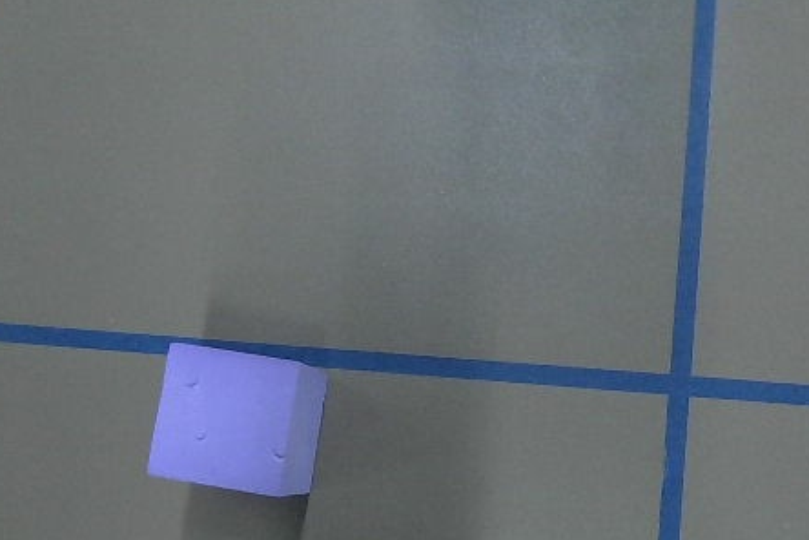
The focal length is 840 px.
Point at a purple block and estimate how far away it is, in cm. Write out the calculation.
Location: (239, 415)
Edge pixels: (159, 408), (317, 434)
Span in the image = sqrt((317 - 159)^2 + (434 - 408)^2) = 160 px
Actual span: about 7.6 cm
Depth = focal length * actual span / span in the image = 840 * 7.6 / 160 = 39.9 cm
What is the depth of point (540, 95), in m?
0.431
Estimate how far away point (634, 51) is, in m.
0.428
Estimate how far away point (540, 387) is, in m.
0.418
